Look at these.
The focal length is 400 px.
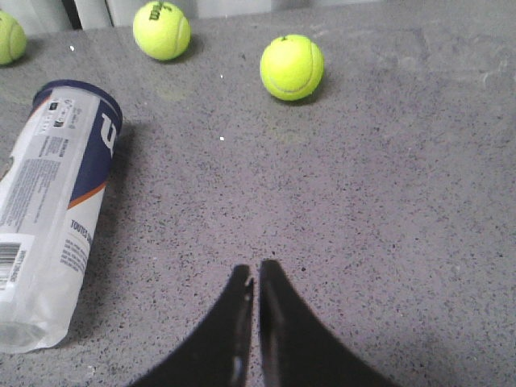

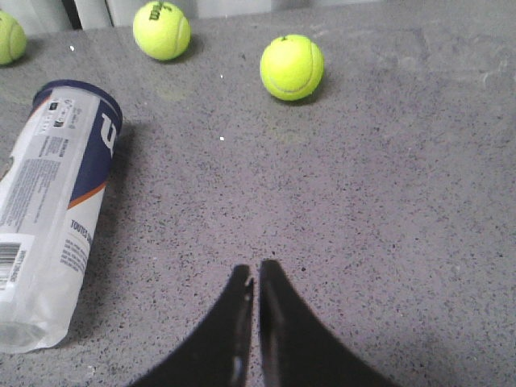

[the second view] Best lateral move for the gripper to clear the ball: right.
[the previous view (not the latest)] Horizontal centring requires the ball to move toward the right.
